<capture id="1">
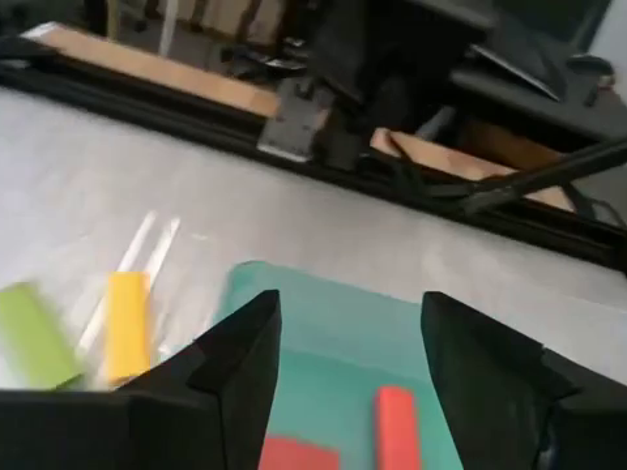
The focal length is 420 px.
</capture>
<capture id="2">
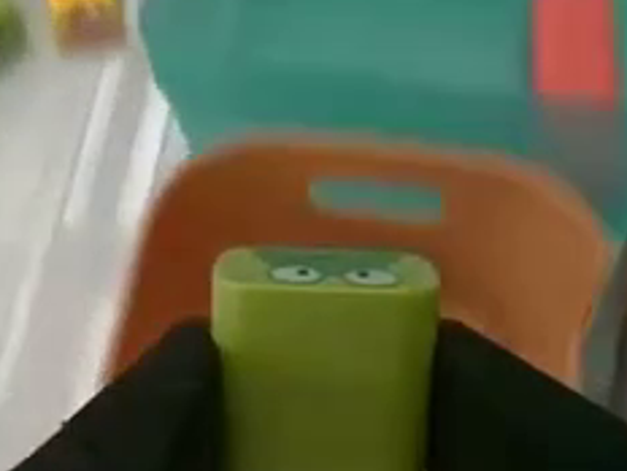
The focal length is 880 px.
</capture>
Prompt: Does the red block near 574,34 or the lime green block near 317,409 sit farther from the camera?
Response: red block

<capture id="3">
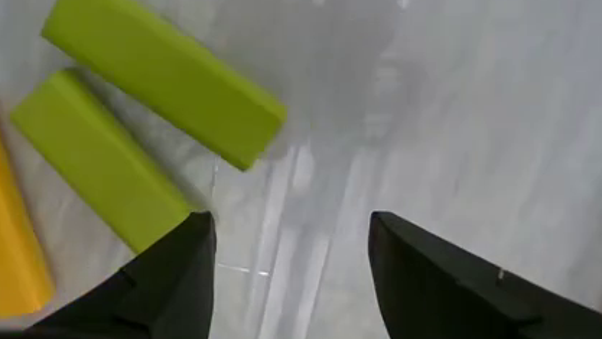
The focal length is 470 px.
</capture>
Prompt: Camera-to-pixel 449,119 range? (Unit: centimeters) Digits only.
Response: 17.3

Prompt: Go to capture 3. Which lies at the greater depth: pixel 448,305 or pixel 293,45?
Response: pixel 293,45

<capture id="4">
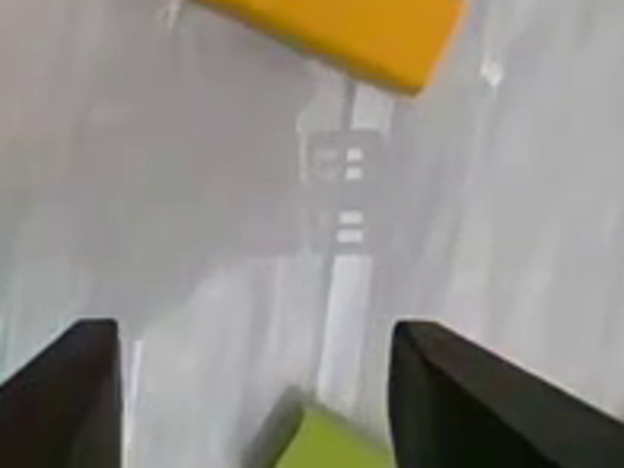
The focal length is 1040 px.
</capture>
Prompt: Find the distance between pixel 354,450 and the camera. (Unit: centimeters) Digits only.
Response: 25.3

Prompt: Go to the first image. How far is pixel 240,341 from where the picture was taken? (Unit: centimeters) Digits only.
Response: 7.6

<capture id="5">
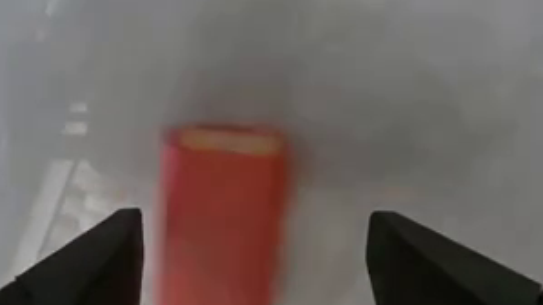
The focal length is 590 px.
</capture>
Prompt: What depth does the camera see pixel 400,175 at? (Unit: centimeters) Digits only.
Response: 13.0

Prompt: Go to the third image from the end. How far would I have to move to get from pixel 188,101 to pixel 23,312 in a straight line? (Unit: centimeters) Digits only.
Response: 10.2

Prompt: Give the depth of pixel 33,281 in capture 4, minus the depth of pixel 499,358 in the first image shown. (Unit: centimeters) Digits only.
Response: 18.1

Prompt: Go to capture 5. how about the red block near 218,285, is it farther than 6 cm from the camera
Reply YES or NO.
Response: YES

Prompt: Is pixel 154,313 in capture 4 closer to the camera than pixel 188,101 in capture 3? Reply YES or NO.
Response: NO

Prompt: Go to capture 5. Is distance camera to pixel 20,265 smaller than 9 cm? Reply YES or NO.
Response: NO

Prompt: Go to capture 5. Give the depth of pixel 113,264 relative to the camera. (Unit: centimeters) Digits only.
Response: 8.3

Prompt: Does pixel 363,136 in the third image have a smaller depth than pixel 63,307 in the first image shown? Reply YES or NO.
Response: YES

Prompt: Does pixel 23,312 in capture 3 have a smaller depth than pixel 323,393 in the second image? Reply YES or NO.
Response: NO

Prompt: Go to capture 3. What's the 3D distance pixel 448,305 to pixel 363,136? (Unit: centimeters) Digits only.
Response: 10.2

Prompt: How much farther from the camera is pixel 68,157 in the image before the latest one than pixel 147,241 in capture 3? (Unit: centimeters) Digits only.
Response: 8.8

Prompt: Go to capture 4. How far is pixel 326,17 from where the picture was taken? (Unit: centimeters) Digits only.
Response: 23.5

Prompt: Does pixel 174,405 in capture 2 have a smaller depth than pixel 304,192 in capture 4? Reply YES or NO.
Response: YES

